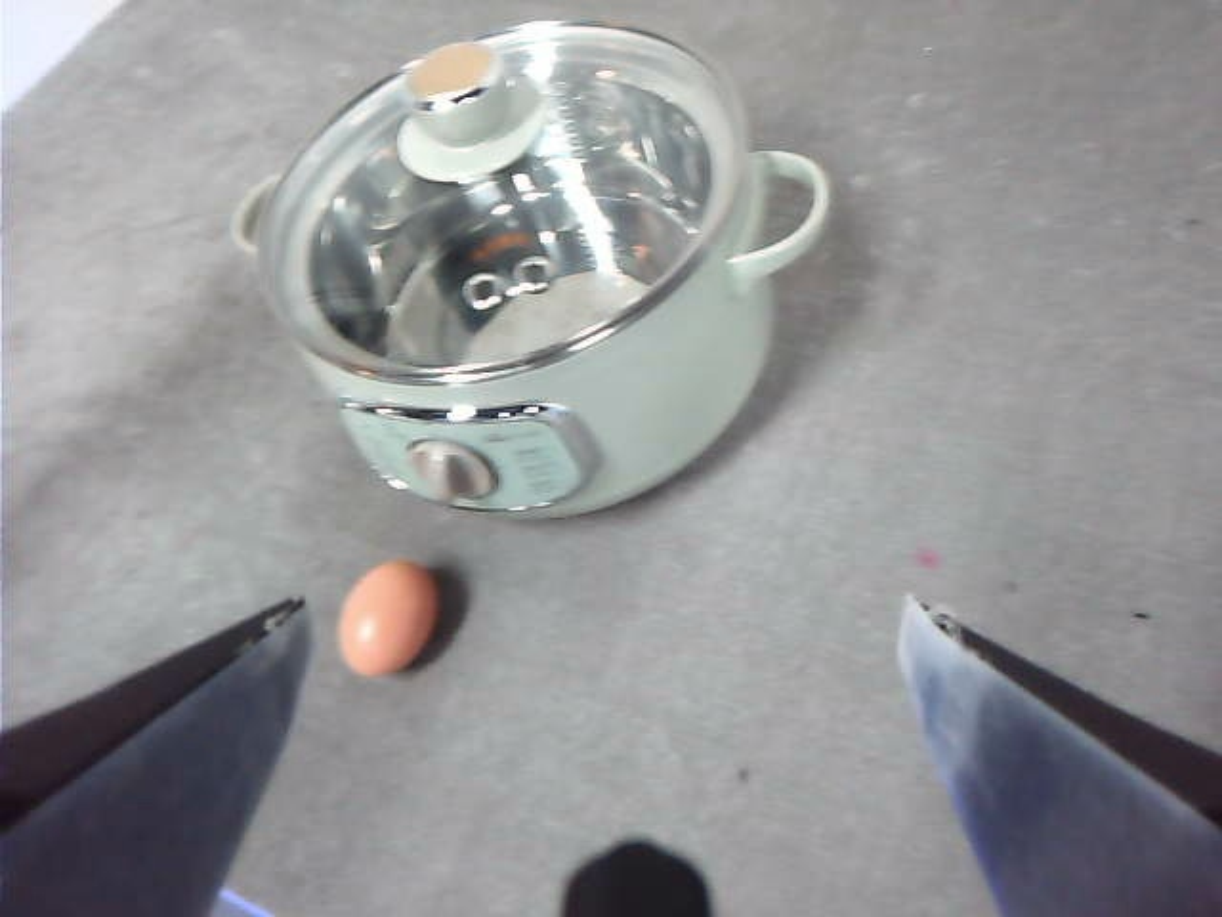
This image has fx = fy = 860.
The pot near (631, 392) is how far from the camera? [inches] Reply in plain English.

The camera's distance to the pot near (631, 392) comes out to 14.6 inches.

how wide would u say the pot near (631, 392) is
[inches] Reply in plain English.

The pot near (631, 392) measures 9.7 inches across.

